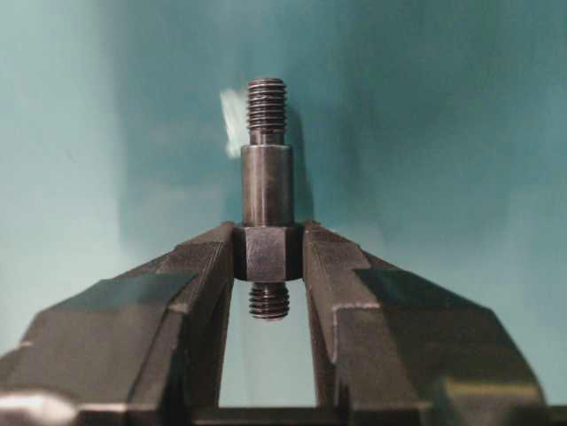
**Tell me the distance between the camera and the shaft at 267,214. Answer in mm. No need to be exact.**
153 mm.

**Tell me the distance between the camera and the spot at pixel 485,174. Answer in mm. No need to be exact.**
176 mm.

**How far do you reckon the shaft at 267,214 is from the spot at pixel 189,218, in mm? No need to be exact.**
34 mm.

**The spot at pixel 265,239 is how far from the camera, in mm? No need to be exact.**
150 mm.

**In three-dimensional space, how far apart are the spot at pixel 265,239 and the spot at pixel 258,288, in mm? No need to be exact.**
14 mm.

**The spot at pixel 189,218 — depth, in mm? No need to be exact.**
177 mm.

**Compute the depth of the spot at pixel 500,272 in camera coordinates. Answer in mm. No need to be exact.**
185 mm.

